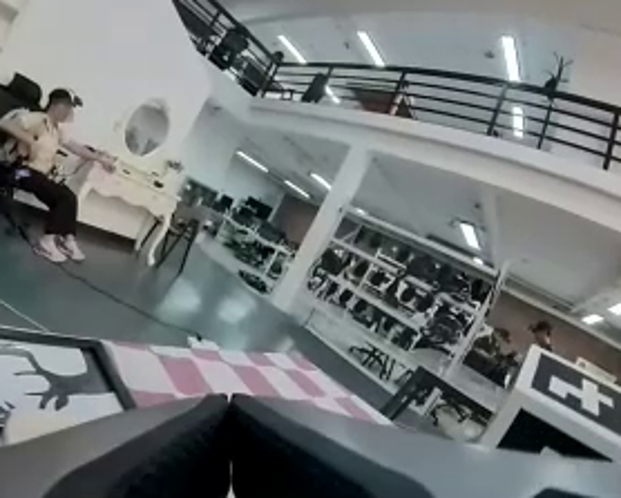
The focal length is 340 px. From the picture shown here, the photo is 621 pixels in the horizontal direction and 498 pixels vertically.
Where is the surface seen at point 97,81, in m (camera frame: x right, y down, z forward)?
(-1.724, -1.424, 2.255)

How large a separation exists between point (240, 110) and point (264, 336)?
361.5 centimetres

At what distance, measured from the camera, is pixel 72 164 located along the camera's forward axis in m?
2.232

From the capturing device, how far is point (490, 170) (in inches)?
129.45

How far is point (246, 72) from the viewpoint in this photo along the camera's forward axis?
5097 millimetres

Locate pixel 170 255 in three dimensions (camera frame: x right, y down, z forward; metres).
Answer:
(-1.666, 0.094, 3.839)

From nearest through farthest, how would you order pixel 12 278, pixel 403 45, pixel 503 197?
pixel 12 278 < pixel 503 197 < pixel 403 45

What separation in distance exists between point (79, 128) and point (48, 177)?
0.738 metres

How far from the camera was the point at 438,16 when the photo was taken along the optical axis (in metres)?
4.822

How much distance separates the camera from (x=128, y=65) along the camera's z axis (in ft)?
7.917

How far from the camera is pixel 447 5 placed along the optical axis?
409.8 centimetres

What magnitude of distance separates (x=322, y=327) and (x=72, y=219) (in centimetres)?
324.0

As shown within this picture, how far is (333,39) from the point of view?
6.535 m

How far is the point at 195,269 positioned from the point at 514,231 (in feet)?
13.885

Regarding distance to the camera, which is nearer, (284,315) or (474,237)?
(284,315)

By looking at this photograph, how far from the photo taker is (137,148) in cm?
285.4

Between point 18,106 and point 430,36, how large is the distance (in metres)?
6.204

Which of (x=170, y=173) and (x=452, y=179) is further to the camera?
(x=452, y=179)

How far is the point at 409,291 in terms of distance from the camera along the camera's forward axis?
3.827 m

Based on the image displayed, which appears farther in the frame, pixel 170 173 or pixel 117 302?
pixel 170 173

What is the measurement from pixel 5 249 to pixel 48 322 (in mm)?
790

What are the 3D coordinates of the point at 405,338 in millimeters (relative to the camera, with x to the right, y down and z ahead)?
(1077, 992, 3830)

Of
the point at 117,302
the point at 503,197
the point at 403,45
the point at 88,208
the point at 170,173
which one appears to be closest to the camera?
the point at 117,302
